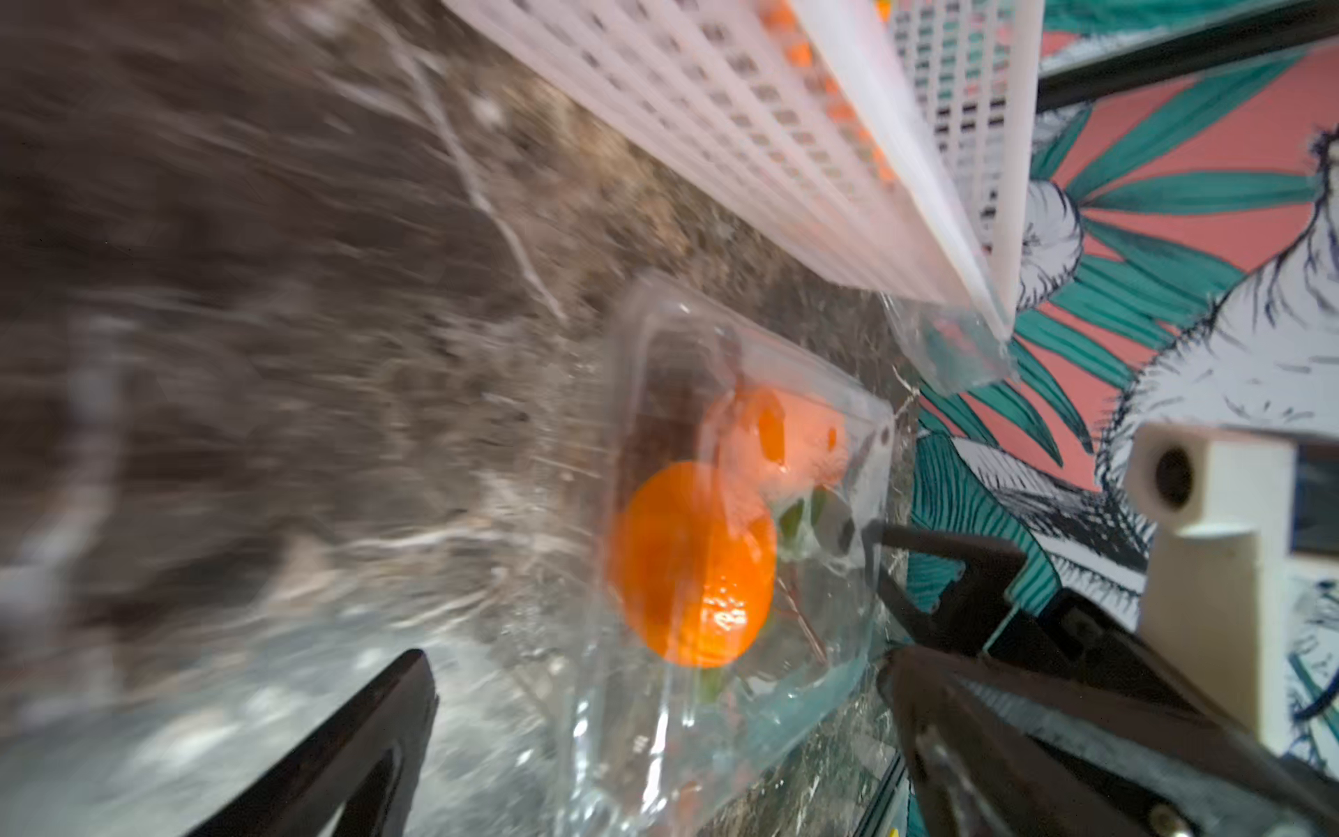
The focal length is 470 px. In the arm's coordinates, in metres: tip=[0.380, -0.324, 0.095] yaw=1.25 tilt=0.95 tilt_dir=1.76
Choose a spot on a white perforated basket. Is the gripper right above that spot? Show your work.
White perforated basket: at (788, 102)
Spot straight below the gripper: (469, 575)
Gap right in the image ≈ 0.043 m
Gap up in the image ≈ 0.120 m
Image right, in the arm's axes = (cos(yaw), sin(yaw)) = (cos(1.25), sin(1.25)) = (0.315, 0.949)
Image up, in the arm's axes = (-sin(yaw), cos(yaw)) = (-0.949, 0.315)
Move = gap right * image right + gap up * image up = 0.043 * (0.315, 0.949) + 0.120 * (-0.949, 0.315) = (-0.100, 0.079) m
New position = tip + move = (0.380, -0.324) + (-0.100, 0.079) = (0.280, -0.245) m
Length of the move = sqrt((-0.100)^2 + 0.079^2) = 0.127 m
Lined up (within 0.02 m)? 0.127 >= 0.02, so no
